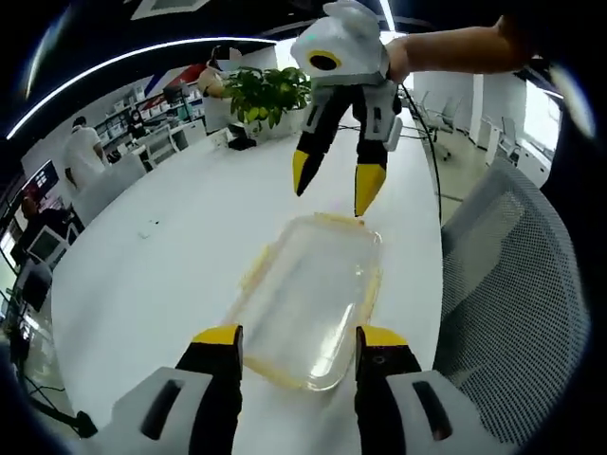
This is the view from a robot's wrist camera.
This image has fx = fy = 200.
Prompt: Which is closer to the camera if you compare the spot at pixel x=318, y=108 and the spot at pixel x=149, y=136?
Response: Of the spot at pixel x=318, y=108 and the spot at pixel x=149, y=136, the camera is closer to the spot at pixel x=318, y=108.

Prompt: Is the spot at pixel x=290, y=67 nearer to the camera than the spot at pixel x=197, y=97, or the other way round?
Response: Looking at the spot at pixel x=197, y=97 and the spot at pixel x=290, y=67, the camera sits closer to the spot at pixel x=290, y=67.

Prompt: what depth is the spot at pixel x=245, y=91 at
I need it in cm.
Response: The scene depth at the spot at pixel x=245, y=91 is 58.6 centimeters.

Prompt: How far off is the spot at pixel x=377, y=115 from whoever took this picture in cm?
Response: The distance between the camera and the spot at pixel x=377, y=115 comes out to 14.9 centimeters.

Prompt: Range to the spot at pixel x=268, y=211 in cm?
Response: Looking through the camera, the spot at pixel x=268, y=211 is about 37.7 centimeters away.

